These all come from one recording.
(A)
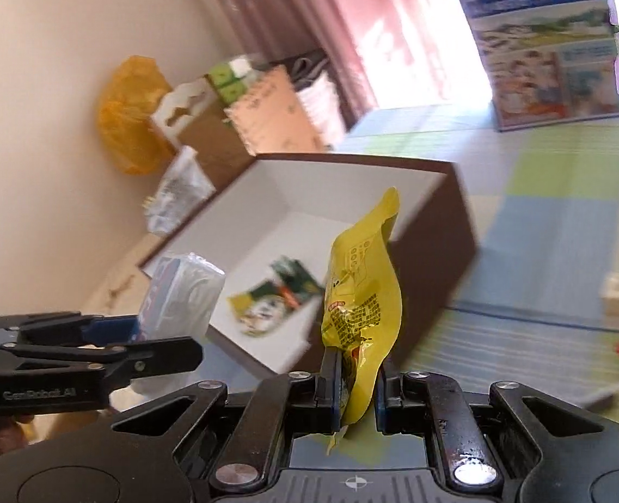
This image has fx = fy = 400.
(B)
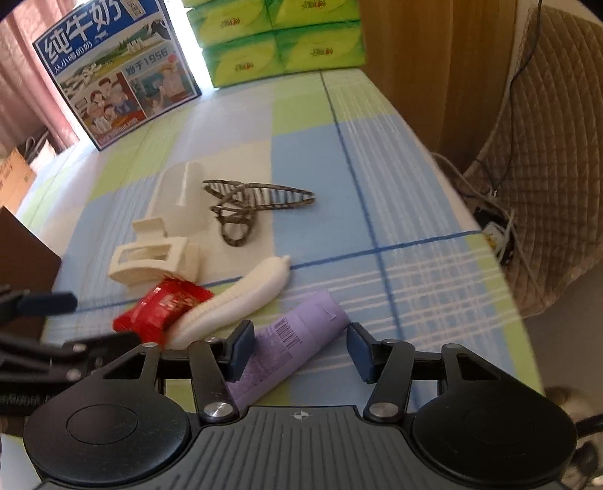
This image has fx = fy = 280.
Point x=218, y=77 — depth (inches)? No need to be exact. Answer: 15 inches
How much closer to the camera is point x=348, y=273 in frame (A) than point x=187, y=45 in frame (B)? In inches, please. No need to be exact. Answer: 8 inches
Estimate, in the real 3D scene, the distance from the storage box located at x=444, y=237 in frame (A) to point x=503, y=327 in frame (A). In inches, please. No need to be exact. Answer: 4 inches
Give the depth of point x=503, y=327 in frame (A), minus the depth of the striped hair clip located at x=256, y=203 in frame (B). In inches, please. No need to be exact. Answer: 4 inches
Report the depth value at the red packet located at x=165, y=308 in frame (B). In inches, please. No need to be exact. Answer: 7 inches
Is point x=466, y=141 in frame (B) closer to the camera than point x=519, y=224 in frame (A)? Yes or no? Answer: no
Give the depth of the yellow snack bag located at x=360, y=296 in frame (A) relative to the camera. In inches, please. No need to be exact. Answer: 5 inches
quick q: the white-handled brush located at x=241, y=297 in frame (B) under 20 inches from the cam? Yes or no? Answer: yes
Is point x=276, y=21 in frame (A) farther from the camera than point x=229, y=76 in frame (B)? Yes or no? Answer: yes
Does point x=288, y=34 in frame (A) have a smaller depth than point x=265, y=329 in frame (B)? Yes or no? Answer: no
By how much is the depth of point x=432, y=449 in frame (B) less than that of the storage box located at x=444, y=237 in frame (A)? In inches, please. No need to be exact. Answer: 13 inches
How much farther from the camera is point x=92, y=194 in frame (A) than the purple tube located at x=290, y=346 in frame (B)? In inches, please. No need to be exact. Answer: 57 inches
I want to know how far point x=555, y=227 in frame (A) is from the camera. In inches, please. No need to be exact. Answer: 15 inches
